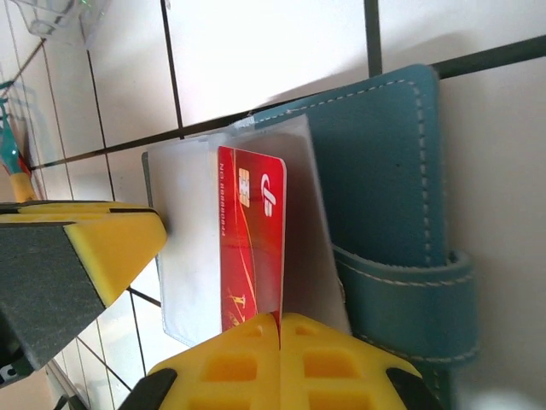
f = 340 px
Between the spot at pixel 66,316 and the teal card holder @ 384,171, how far is it, in centimetres? Answer in a sentence.
Answer: The distance is about 12.5 cm.
Can you tell me which is farther away, the spot at pixel 171,372 or the red credit card @ 252,240? Tell me briefly.
Answer: The red credit card @ 252,240, by depth.
How far is it from the red credit card @ 252,240 over to the spot at pixel 505,50, in centimetres? Tell me briefly.
Answer: 7.5 cm
